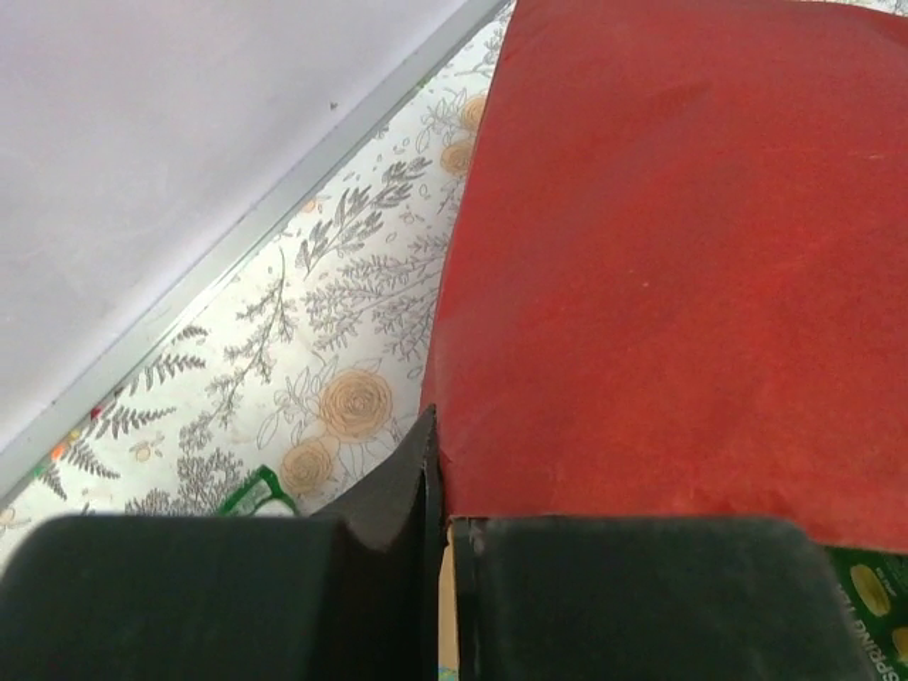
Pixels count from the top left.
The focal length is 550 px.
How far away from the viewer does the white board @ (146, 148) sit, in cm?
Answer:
around 27.9 centimeters
